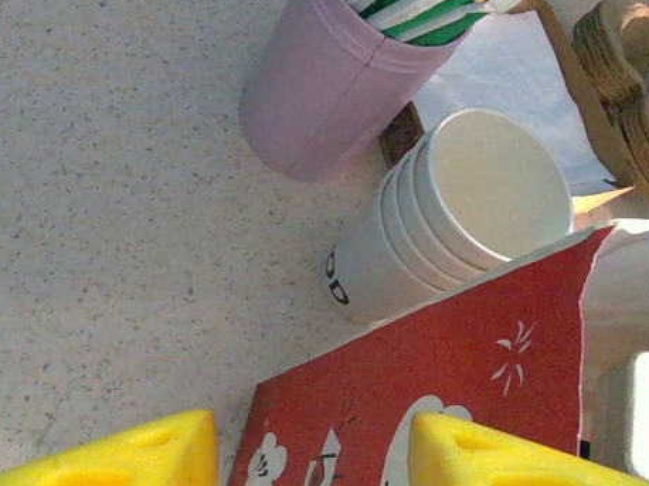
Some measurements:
### Estimate the sideways and vertical offset of the pink cup from the gripper's line of sight. (in cm)
0.9 to the right, 0.7 up

### Along the approach direction, how far is the pink cup past the fingertips, in cm?
26.5

